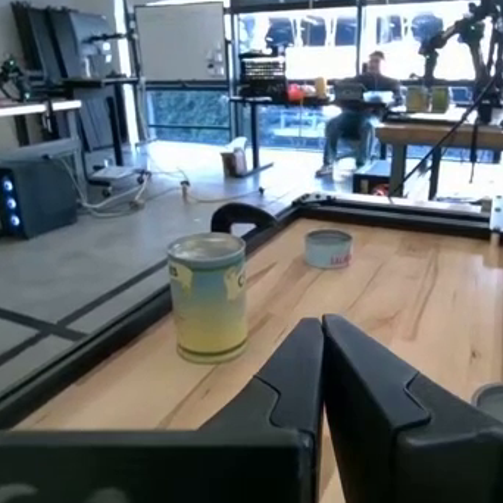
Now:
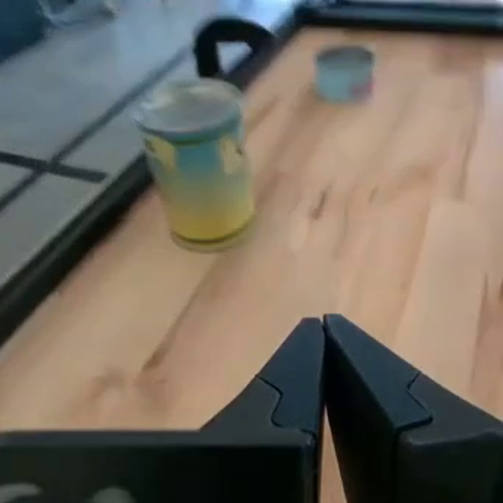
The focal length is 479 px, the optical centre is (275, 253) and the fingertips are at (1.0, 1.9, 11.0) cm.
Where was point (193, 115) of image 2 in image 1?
[209, 253]
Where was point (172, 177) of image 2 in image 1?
[187, 295]
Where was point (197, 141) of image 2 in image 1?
[210, 269]
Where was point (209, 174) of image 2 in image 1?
[215, 296]
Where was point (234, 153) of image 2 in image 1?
[236, 284]
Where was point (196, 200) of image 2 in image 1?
[202, 317]
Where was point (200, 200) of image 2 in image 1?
[206, 317]
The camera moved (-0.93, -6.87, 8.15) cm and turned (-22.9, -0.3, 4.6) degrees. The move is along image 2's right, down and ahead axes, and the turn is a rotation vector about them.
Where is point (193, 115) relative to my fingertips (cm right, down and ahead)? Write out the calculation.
In image 1: (209, 253)
Lens distortion: small
Corrected for the turn = (209, 253) rotated by (22.9, 0.3, -4.6) degrees = (198, 57)
Shift in y = 57 - 115 = -58 px
Pixels from centre = 57 - 253 = -196 px
Depth = (focal length · move down - pixels from centre · move ahead) / shift = (479 · (-6.87) - (-196) · 8.15) / (-58) = (-3290.73 - (-1597.4)) / (-58) = -1693.33 / (-58) = 29.2 cm
Right of the camera = (x - centre x) · depth / focal length = (193 - 275) · 29.2 / 479 = -5.0 cm
Down from the camera = (y - centre y) · depth / focal length = (115 - 253) · 29.2 / 479 = -8.4 cm
Offset = (right, down, depth) - fingertips = (-5.0, -8.4, 29.2) - (1.0, 1.9, 11.0) = (-6.0, -10.3, 18.2) cm
Would the fingertips close on that exact spot? no
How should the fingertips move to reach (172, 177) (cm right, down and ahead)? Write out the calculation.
In image 1: (187, 295)
Lens distortion: small
Corrected for the turn = (187, 295) rotated by (22.9, 0.3, -4.6) degrees = (182, 106)
Shift in y = 106 - 177 = -71 px
Pixels from centre = 106 - 253 = -147 px
Depth = (focal length · move down - pixels from centre · move ahead) / shift = (479 · (-6.87) - (-147) · 8.15) / (-71) = (-3290.73 - (-1198.05)) / (-71) = -2092.68 / (-71) = 29.5 cm
Right of the camera = (x - centre x) · depth / focal length = (172 - 275) · 29.5 / 479 = -6.3 cm
Down from the camera = (y - centre y) · depth / focal length = (177 - 253) · 29.5 / 479 = -4.7 cm
Offset = (right, down, depth) - fingertips = (-6.3, -4.7, 29.5) - (1.0, 1.9, 11.0) = (-7.3, -6.6, 18.5) cm
Would the fingertips close on that exact spot? no
